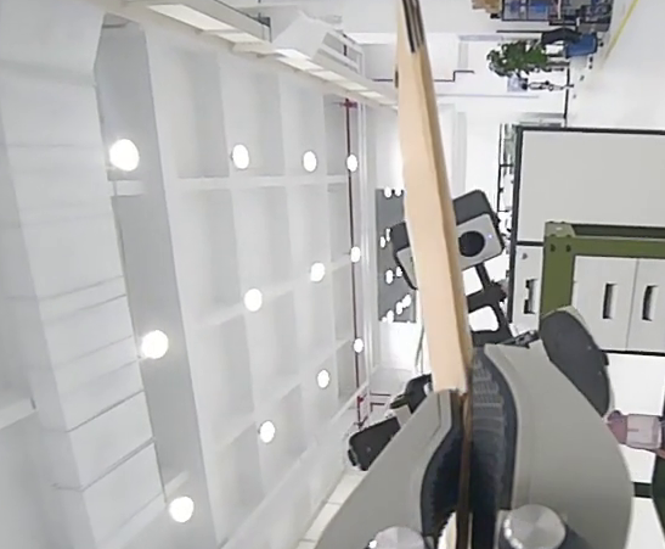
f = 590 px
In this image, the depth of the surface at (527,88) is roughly 5.7 m.
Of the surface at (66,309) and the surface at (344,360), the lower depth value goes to the surface at (66,309).
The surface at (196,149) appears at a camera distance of 5.7 m.
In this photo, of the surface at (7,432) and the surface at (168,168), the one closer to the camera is the surface at (7,432).
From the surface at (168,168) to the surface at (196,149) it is 0.4 m.
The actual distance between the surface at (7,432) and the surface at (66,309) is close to 1.0 m.
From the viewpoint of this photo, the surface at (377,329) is 7.3 m away.
